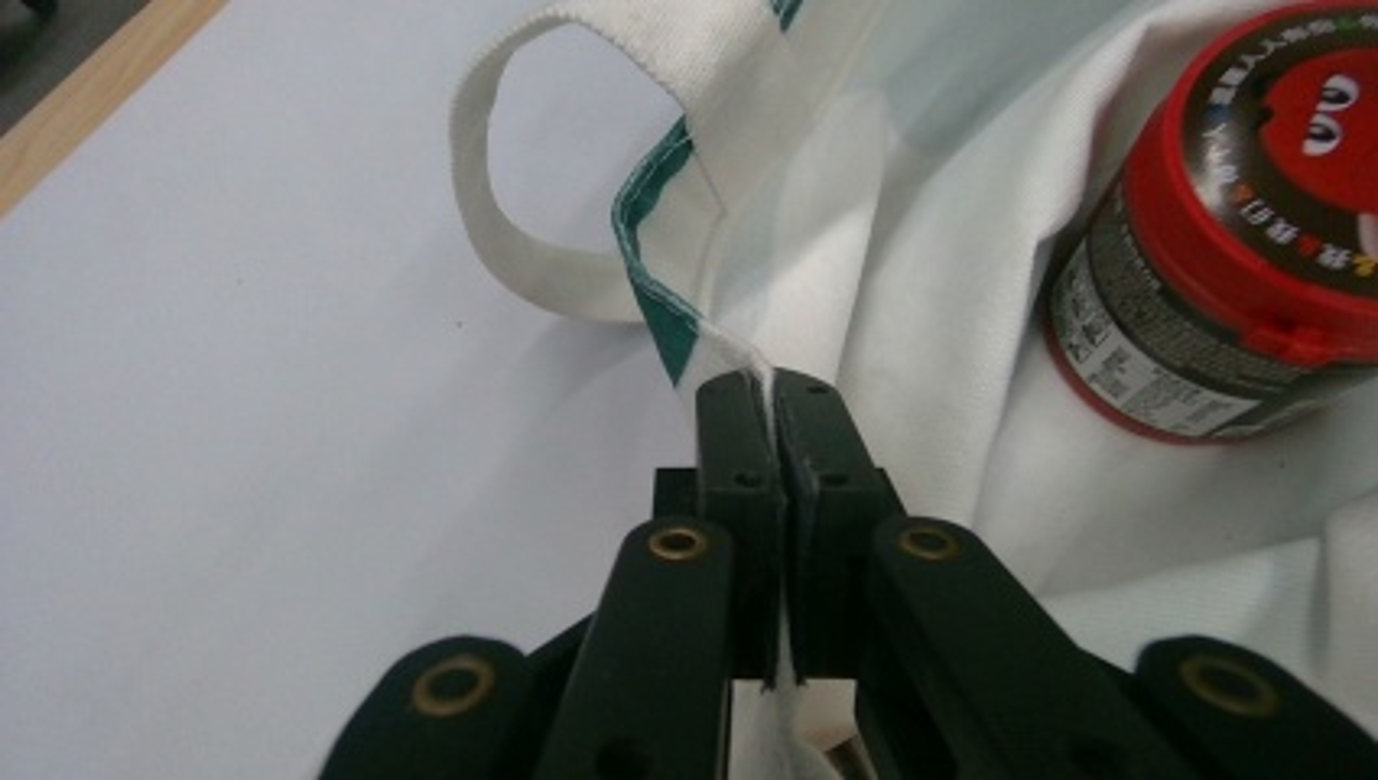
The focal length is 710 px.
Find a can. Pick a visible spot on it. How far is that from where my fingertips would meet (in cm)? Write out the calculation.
Where the fingertips would meet: pixel (749, 436), depth ≈ 11.4 cm
Can: pixel (1213, 297), depth ≈ 12.2 cm
Forward = object depth − fingertip depth = 12.2 − 11.4 = 0.8 cm
Right of the fingertips ≈ 8.2 cm
Down from the fingertips ≈ -2.4 cm
Distance = √(forward² + right² + down²) = √(0.8² + 8.2² + (-2.4)²) = 8.6 cm
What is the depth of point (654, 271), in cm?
11.9
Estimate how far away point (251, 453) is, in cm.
21.9
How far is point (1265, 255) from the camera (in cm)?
11.3
